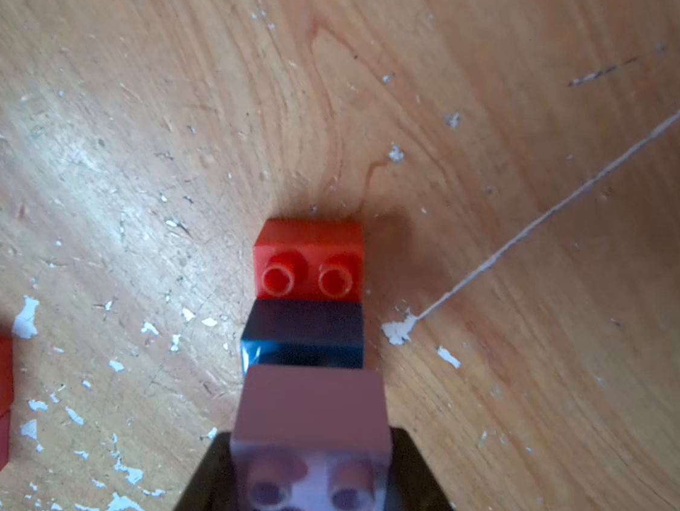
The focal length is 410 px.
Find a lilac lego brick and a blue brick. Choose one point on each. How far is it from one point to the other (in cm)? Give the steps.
Lilac lego brick: pixel (309, 435), depth ≈ 8.1 cm
Blue brick: pixel (293, 331), depth ≈ 10.7 cm
Gap across the image ≈ 1.3 cm
Depth gap = 10.7 - 8.1 = 2.6 cm
Straight-line distance = √(gap across the image² + depth gap²) = √(1.3² + 2.6²) = 2.9 cm
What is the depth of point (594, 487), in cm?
15.8
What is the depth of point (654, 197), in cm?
12.0
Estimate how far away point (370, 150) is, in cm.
12.4
